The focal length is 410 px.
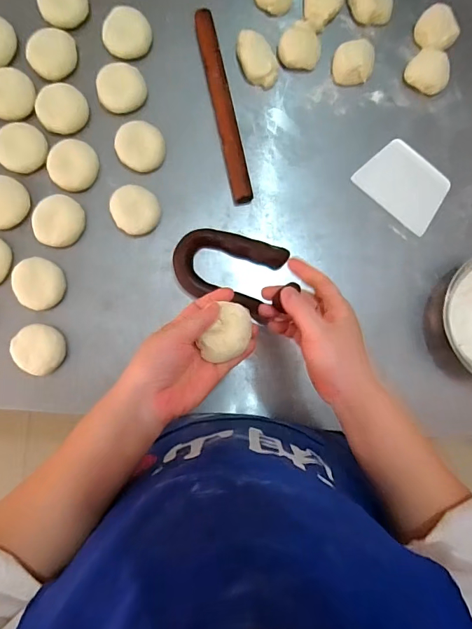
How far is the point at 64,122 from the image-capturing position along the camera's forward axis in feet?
1.878

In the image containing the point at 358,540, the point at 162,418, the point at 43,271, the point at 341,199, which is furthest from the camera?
the point at 341,199

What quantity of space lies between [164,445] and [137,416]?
2.99 inches

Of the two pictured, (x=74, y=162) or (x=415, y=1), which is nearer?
(x=74, y=162)

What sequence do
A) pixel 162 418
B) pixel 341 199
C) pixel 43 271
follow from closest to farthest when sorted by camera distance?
pixel 162 418 < pixel 43 271 < pixel 341 199

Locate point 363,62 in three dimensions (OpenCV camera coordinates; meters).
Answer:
(0.183, -0.361, 0.591)

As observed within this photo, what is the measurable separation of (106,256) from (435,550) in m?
0.496

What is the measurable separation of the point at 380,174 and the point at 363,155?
3.8 cm

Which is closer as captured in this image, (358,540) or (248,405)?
(358,540)

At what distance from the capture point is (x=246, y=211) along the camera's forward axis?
591 millimetres

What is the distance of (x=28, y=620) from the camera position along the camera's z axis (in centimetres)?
21.0

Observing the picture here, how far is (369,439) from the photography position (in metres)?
0.365

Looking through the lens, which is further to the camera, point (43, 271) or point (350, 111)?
point (350, 111)

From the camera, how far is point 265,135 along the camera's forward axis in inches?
23.55

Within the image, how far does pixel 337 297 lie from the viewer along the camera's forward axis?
40.8 centimetres

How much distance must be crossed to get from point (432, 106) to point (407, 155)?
0.092m

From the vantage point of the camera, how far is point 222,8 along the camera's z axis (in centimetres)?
59.8

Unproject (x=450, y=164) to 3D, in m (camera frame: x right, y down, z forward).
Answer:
(0.319, -0.222, 0.613)

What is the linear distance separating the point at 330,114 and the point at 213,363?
1.419ft

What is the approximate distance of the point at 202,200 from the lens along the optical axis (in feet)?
1.940

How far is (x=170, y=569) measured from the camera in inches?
7.47

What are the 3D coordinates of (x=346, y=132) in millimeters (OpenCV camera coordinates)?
(164, -272, 613)

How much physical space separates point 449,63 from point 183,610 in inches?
29.78
